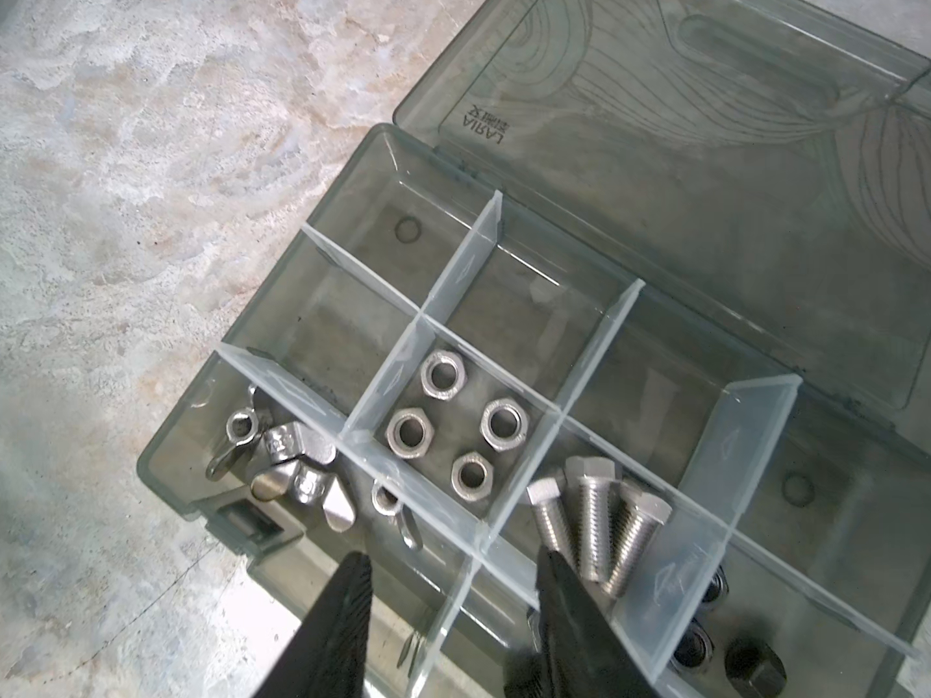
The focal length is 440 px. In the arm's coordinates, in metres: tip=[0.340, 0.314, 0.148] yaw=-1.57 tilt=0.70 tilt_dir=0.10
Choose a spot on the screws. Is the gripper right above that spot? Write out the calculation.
Screws: at (592, 521)
Going straight down, the gripper lands at: (465, 492)
Gap right in the image ≈ 0.058 m
Gap up in the image ≈ -0.010 m
Image right, in the arm's axes = (cos(yaw), sin(yaw)) = (cos(-1.57), sin(-1.57)) = (0.001, -1.000)
Image up, in the arm's axes = (-sin(yaw), cos(yaw)) = (1.000, 0.001)
Move = gap right × image right + gap up × image up = 0.058 × (0.001, -1.000) + (-0.010) × (1.000, 0.001) = (-0.010, -0.058) m
New position = tip + move = (0.340, 0.314) + (-0.010, -0.058) = (0.330, 0.256) m
Length of the move = √((-0.010)² + (-0.058)²) = 0.059 m
Lined up (within 0.02 m)? 0.059 ≥ 0.02, so no
